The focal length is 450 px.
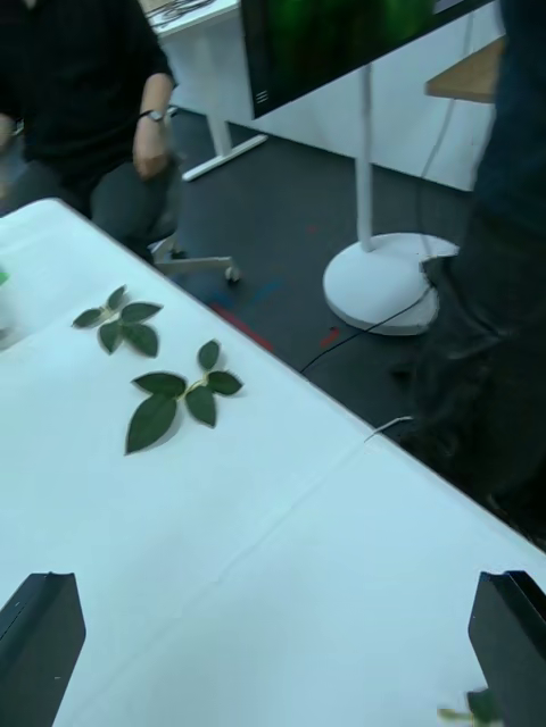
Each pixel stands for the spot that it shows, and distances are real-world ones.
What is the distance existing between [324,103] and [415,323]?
4.845ft

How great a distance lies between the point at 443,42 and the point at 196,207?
1.287 m

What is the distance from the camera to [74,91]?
1.085 m

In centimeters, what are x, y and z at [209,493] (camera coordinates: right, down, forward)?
(-5.4, 12.1, 42.0)

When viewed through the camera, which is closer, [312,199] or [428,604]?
[428,604]

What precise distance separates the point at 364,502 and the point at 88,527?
10.10 inches

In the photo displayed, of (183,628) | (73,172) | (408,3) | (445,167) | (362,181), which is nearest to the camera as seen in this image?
(183,628)

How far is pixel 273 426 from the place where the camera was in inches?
18.05

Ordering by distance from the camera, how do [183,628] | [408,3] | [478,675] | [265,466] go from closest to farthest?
[478,675] < [183,628] < [265,466] < [408,3]

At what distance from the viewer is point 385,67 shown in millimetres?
1878

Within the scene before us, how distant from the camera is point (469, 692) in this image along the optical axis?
29.1cm

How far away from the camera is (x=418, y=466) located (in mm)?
403

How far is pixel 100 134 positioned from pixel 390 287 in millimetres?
1023

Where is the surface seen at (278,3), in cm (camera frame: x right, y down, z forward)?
(2.0, -66.2, 80.8)

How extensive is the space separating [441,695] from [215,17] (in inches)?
98.14

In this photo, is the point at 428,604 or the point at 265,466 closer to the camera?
the point at 428,604

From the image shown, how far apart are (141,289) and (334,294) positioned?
1.056 metres

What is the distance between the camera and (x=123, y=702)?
1.050ft

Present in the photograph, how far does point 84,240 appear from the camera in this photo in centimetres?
78.9

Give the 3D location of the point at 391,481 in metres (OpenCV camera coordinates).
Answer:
(0.111, 0.103, 0.397)

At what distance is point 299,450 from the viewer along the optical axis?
435mm

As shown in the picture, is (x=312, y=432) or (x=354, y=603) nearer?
(x=354, y=603)

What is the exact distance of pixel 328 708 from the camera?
298 millimetres
